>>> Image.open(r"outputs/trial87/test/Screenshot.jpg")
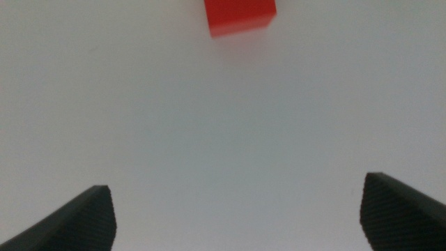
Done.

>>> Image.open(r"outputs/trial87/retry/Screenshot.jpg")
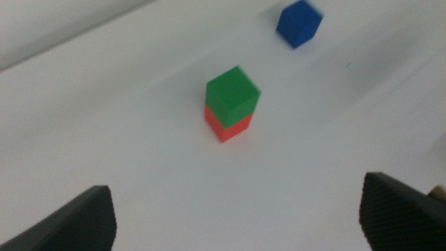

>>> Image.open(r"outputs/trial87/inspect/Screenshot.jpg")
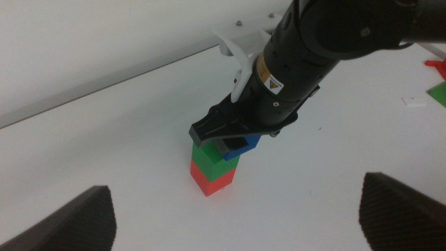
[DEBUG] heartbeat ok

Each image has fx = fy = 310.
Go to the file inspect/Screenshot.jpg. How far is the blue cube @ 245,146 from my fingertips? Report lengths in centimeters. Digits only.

24.5

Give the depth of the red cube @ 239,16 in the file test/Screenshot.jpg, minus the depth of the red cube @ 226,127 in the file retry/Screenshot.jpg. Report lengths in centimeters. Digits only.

-19.4

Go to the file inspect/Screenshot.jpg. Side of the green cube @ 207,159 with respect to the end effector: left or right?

left

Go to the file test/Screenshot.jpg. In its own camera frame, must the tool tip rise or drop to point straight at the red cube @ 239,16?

up

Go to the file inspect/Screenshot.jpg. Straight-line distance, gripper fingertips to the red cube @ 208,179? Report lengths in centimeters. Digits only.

33.6

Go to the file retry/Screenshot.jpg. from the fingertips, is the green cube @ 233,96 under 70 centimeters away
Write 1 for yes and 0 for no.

1

